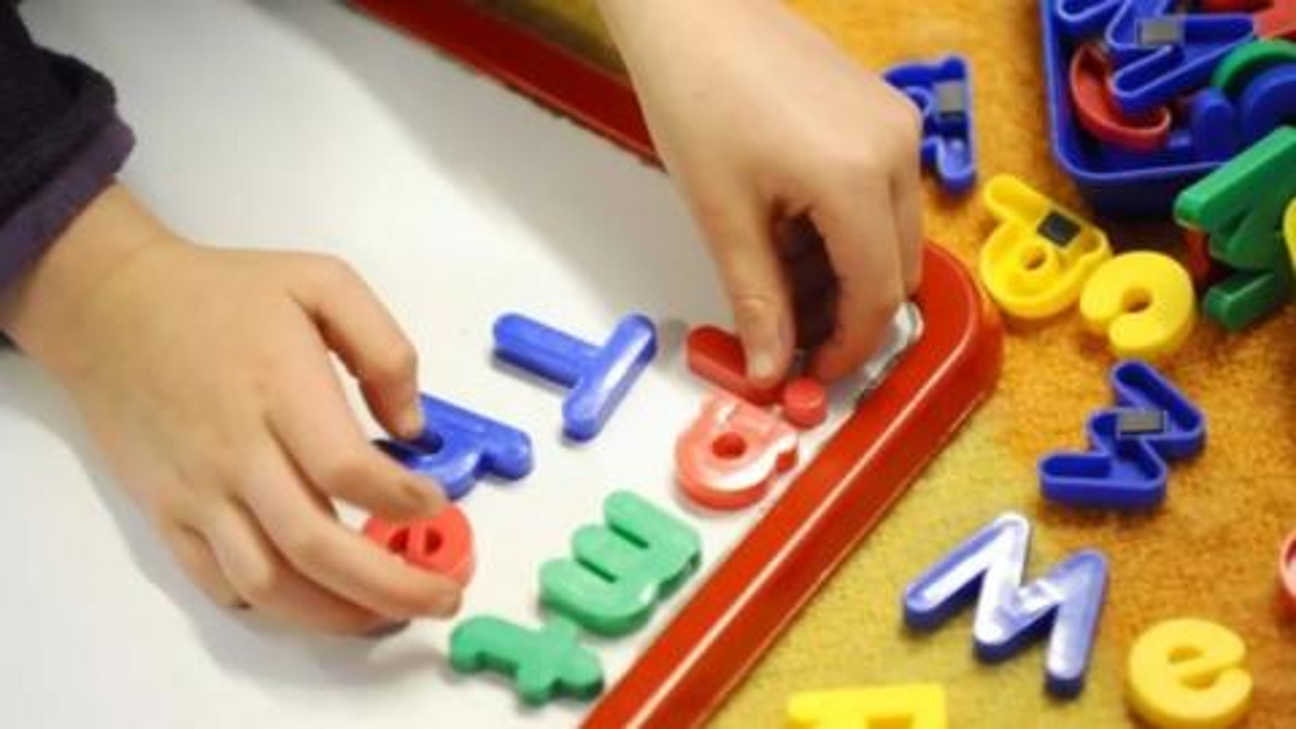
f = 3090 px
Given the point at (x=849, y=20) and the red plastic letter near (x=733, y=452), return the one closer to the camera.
red plastic letter near (x=733, y=452)
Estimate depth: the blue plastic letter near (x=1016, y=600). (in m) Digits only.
0.581
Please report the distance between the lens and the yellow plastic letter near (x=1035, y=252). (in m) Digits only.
0.643
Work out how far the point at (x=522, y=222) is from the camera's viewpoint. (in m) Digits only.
0.660
